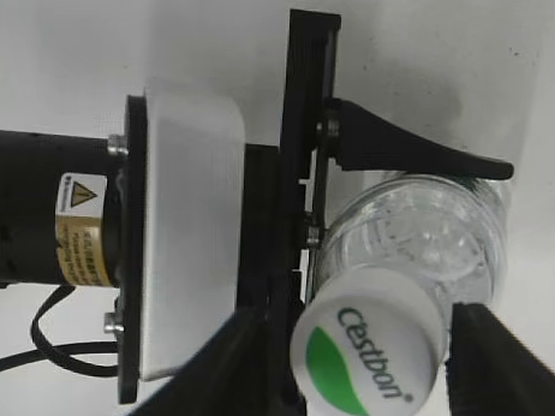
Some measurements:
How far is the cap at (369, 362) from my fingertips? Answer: That's about 0.6 centimeters.
